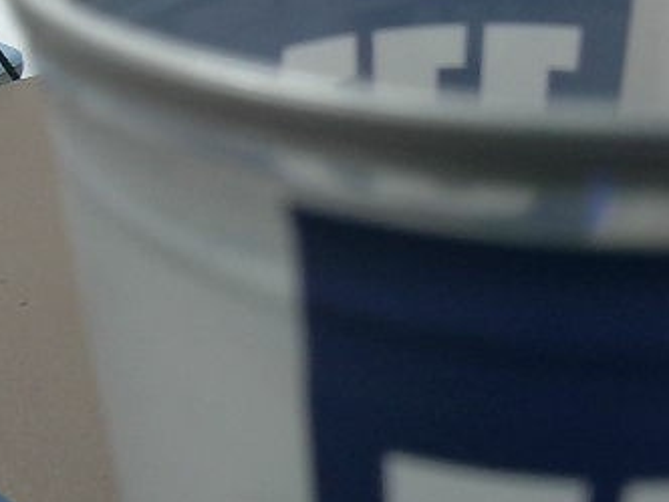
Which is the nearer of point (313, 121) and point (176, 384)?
point (313, 121)

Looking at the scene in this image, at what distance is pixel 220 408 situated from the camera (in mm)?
138

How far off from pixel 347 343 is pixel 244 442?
26 mm

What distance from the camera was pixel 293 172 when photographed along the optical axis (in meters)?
0.113

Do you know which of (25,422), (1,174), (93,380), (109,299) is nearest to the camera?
(109,299)

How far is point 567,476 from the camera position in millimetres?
128

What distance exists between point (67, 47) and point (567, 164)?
72mm

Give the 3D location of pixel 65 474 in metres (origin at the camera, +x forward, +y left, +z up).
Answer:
(0.309, 0.088, -0.074)

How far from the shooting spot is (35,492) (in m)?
0.302

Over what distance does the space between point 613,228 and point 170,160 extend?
0.195ft

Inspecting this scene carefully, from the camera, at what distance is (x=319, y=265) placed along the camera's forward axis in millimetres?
119

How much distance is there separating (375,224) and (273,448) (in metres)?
0.045

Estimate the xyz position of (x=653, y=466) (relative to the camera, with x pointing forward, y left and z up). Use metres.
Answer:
(0.124, -0.043, -0.029)

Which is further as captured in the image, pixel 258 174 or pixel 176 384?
pixel 176 384

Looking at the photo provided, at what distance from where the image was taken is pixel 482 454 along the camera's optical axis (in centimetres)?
12.7

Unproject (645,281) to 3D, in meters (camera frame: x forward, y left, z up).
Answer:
(0.105, -0.035, -0.003)

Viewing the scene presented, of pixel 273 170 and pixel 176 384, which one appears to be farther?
pixel 176 384

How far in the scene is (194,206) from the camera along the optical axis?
12.7 cm

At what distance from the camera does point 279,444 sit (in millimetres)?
135

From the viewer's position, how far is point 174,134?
0.126m

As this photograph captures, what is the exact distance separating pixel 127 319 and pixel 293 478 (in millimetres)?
39

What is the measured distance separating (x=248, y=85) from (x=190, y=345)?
42mm

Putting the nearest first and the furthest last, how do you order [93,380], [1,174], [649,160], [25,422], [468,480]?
[649,160] → [468,480] → [25,422] → [93,380] → [1,174]
